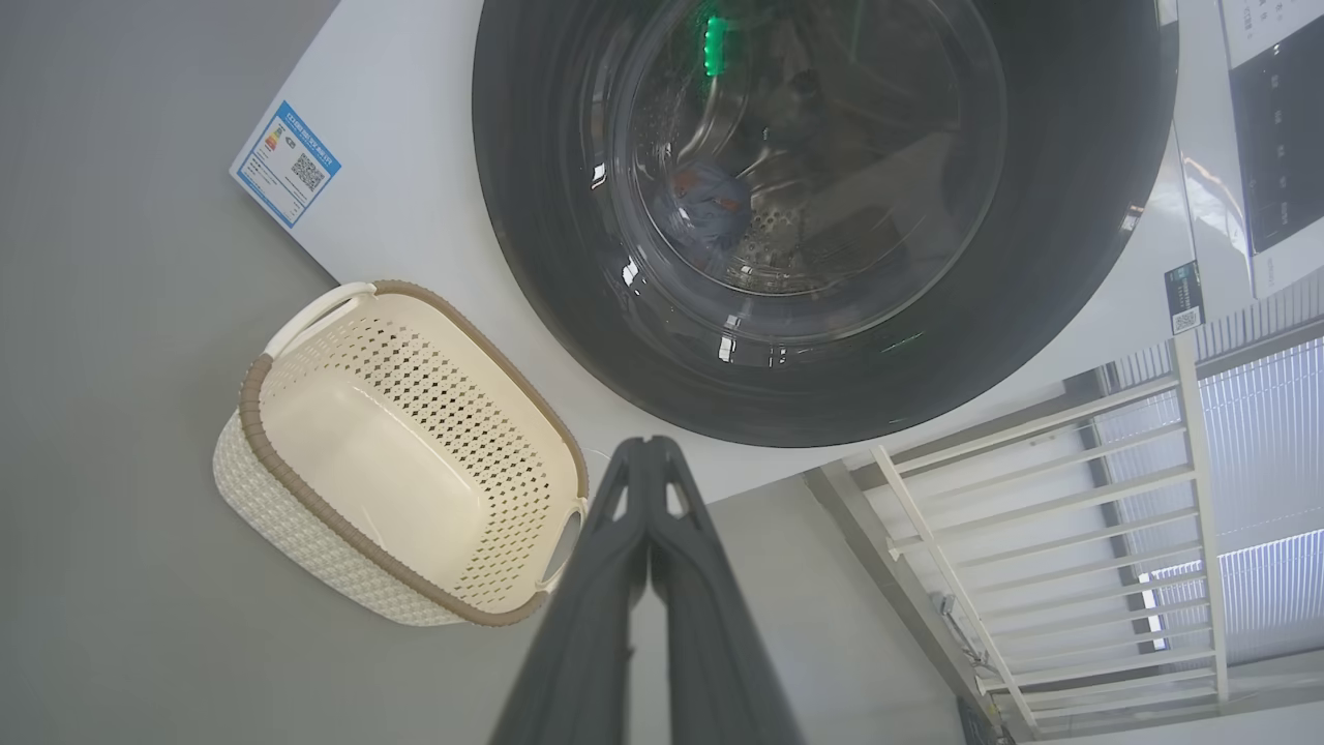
Give me the width of the label seen at (287, 172), please. Use centimetres. Answer: 7.2
how far apart the label seen at (287, 172) and the basket seen at (397, 464)
Use centimetres. Answer: 29.9
Compute the depth of the label seen at (287, 172) in camera coordinates. Use centimetres. Answer: 46.0
